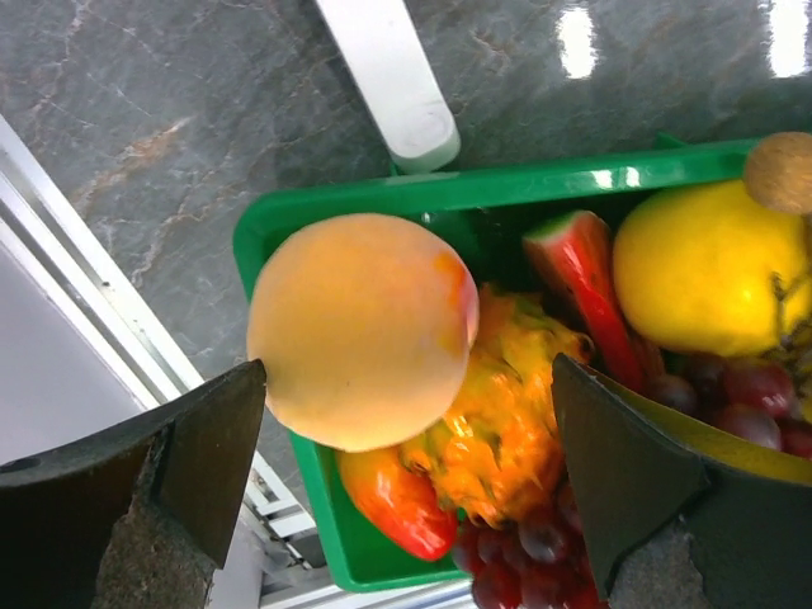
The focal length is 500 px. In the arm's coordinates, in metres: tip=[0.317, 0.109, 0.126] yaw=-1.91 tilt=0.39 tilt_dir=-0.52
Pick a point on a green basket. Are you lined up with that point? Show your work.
Green basket: at (500, 199)
Going straight down, the gripper lands at: (407, 368)
Error right in the picture ≈ 0.037 m
Error up in the picture ≈ 0.035 m
Picture right, in the arm's axes = (cos(yaw), sin(yaw)) = (cos(-1.91), sin(-1.91)) = (-0.333, -0.943)
Picture up, in the arm's axes = (-sin(yaw), cos(yaw)) = (0.943, -0.333)
Move = error right · picture right + error up · picture up = 0.037 · (-0.333, -0.943) + 0.035 · (0.943, -0.333) = (0.021, -0.047) m
Target = tip + move = (0.317, 0.109) + (0.021, -0.047) = (0.338, 0.062) m
Length of the move = √(0.021² + (-0.047)²) = 0.051 m
Lined up (within 0.02 m)? 0.051 ≥ 0.02, so no
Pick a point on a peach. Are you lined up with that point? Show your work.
Peach: at (364, 314)
Going straight down, the gripper lands at: (407, 368)
Error right in the picture ≈ -0.011 m
Error up in the picture ≈ 0.019 m
Picture right, in the arm's axes = (cos(yaw), sin(yaw)) = (cos(-1.91), sin(-1.91)) = (-0.333, -0.943)
Picture up, in the arm's axes = (-sin(yaw), cos(yaw)) = (0.943, -0.333)
Move = error right · picture right + error up · picture up = -0.011 · (-0.333, -0.943) + 0.019 · (0.943, -0.333) = (0.022, 0.004) m
Target = tip + move = (0.317, 0.109) + (0.022, 0.004) = (0.339, 0.113) m
Length of the move = √(0.022² + 0.004²) = 0.022 m
Lined up (within 0.02 m)? 0.022 ≥ 0.02, so no
